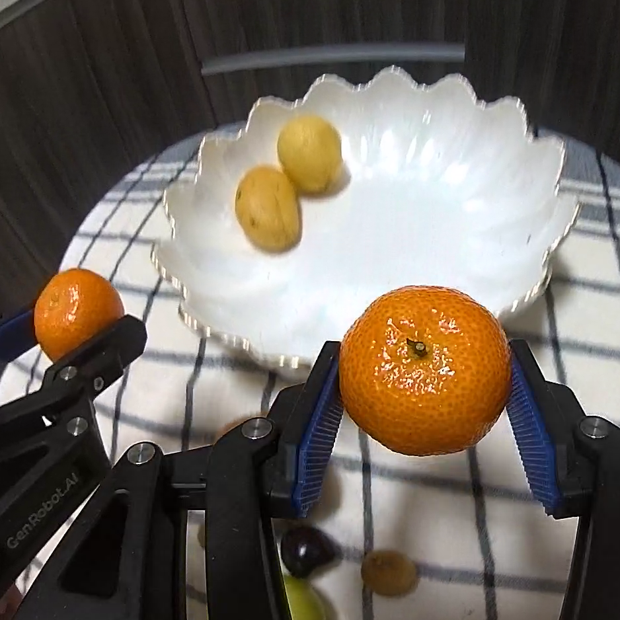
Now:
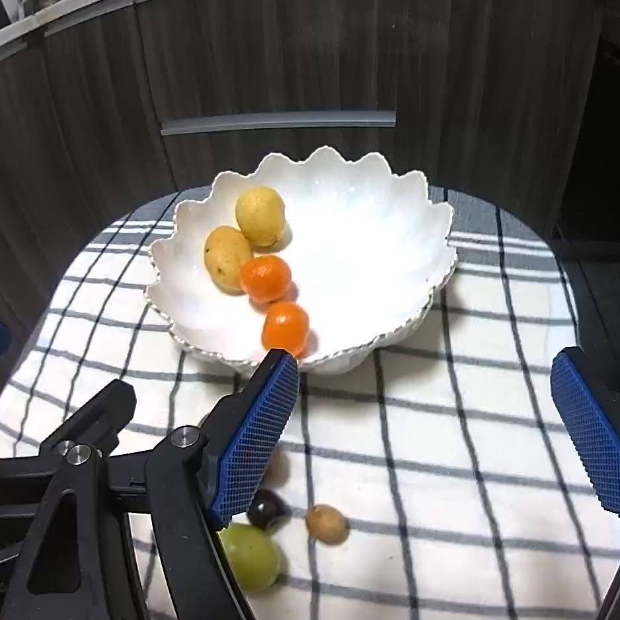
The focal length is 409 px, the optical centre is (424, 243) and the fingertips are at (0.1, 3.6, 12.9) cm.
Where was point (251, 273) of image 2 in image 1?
[295, 225]
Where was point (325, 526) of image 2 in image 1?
[386, 573]
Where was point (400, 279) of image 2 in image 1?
[492, 236]
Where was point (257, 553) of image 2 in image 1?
[298, 606]
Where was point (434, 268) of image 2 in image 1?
[540, 223]
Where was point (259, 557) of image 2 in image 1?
[300, 611]
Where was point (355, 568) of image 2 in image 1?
out of view
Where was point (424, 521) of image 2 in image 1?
[519, 567]
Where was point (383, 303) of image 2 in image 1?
[468, 269]
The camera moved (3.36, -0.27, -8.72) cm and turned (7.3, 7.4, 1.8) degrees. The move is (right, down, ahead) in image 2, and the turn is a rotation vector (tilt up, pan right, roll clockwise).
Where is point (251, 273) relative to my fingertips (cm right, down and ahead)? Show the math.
Same point in image 1: (295, 225)
Lens distortion: too large to triangulate
Depth by eye ≈ 33.5 cm
Right of the camera ≈ -15.1 cm
Down from the camera ≈ 2.7 cm
From the fingertips = (right, down, depth) - fingertips = (-15.1, 2.7, 33.5) - (0.1, 3.6, 12.9) = (-15.2, -0.9, 20.6) cm
Would the fingertips close on that exact spot? no
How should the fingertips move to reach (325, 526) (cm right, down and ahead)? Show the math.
Same point in image 1: (386, 573)
Lens distortion: too large to triangulate
Depth by eye ≈ 20.0 cm
Right of the camera ≈ -6.0 cm
Down from the camera ≈ 17.3 cm
From the fingertips = (right, down, depth) - fingertips = (-6.0, 17.3, 20.0) - (0.1, 3.6, 12.9) = (-6.1, 13.7, 7.1) cm
Would the fingertips close on that exact spot? no
